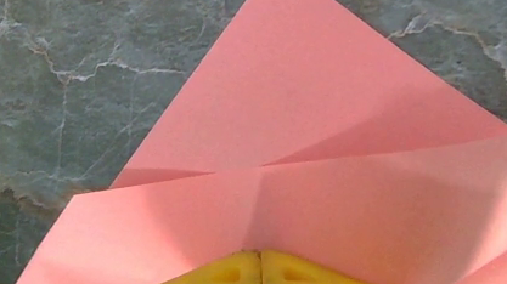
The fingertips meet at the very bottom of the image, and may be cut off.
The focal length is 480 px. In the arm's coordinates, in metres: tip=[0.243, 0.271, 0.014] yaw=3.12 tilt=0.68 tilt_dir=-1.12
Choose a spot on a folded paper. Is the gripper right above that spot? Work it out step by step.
Folded paper: at (324, 117)
Going straight down, the gripper lands at: (269, 273)
Gap right in the image ~ 0.012 m
Gap up in the image ~ 0.031 m
Image right, in the arm's axes = (cos(yaw), sin(yaw)) = (cos(3.12), sin(3.12)) = (-1.000, 0.022)
Image up, in the arm's axes = (-sin(yaw), cos(yaw)) = (-0.022, -1.000)
Move = gap right * image right + gap up * image up = 0.012 * (-1.000, 0.022) + 0.031 * (-0.022, -1.000) = (-0.013, -0.031) m
New position = tip + move = (0.243, 0.271) + (-0.013, -0.031) = (0.230, 0.240) m
Distance to move = sqrt((-0.013)**2 + (-0.031)**2) = 0.034 m
Lined up (within 0.02 m)? 0.034 >= 0.02, so no
